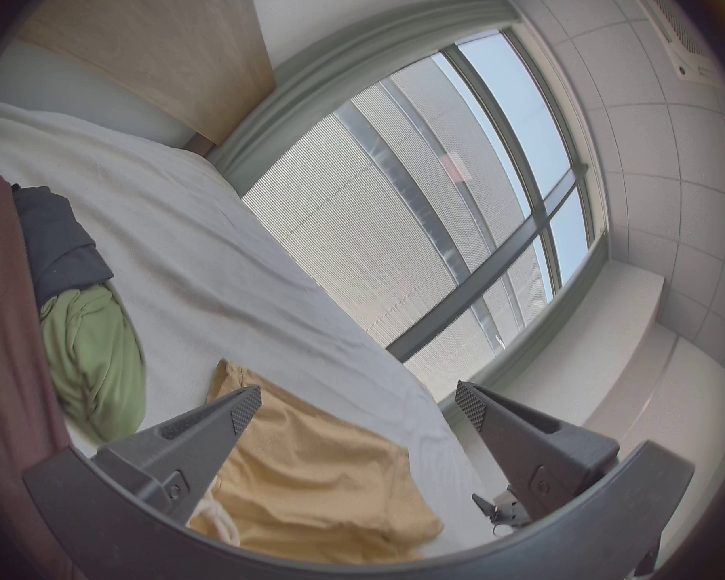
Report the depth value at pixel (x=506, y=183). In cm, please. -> 127.0
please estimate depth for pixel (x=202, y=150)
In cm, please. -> 66.8
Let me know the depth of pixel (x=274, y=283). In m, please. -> 0.561
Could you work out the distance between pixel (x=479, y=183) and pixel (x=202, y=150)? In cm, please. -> 161.7
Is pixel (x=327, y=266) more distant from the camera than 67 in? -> No
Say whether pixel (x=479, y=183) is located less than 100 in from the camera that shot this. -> Yes
